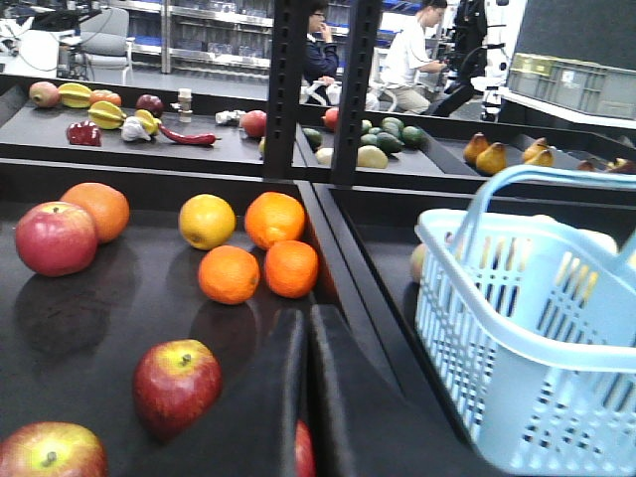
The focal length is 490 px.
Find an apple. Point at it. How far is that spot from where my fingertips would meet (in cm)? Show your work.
Where the fingertips would meet: pixel (306, 340), depth ~ 12.0 cm
Apple: pixel (56, 234), depth ~ 60.0 cm
Forward = object depth - fingertip depth = 60.0 - 12.0 = 48.0 cm
Right of the fingertips ~ -30.1 cm
Down from the fingertips ~ -1.0 cm
Distance = sqrt(forward**2 + right**2 + down**2) = sqrt(48.0**2 + (-30.1)**2 + (-1.0)**2) = 56.7 cm
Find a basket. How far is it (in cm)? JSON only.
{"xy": [527, 318], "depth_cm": 62.7}
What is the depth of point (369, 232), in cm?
90.4
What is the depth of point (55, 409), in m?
0.435
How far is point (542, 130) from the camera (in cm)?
176.5
